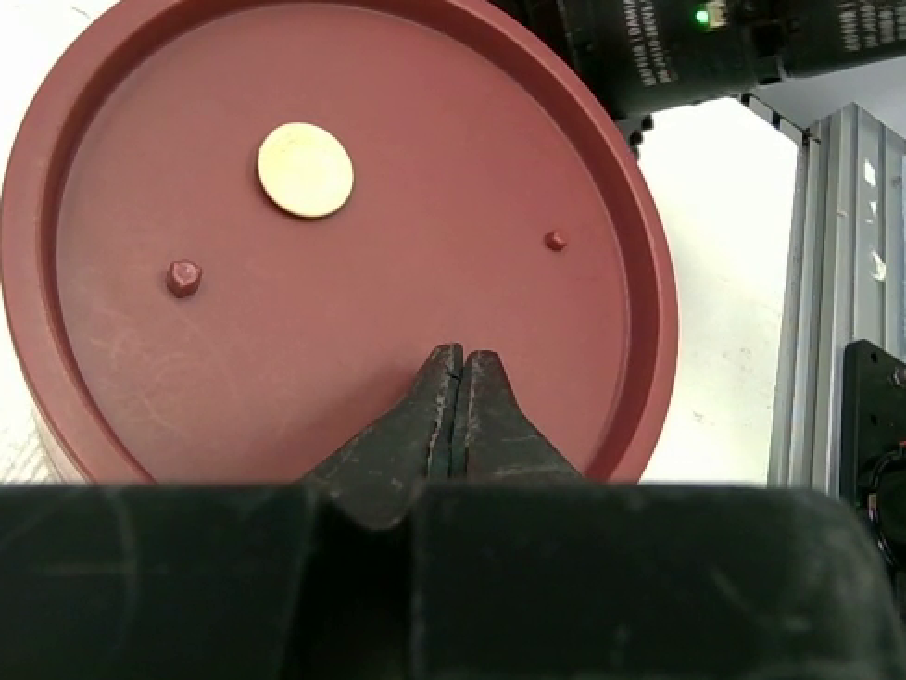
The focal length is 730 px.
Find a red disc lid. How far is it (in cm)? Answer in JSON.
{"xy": [234, 375], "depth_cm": 13.4}
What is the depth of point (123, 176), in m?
0.136
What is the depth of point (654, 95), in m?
0.229
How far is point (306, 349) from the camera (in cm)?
14.3
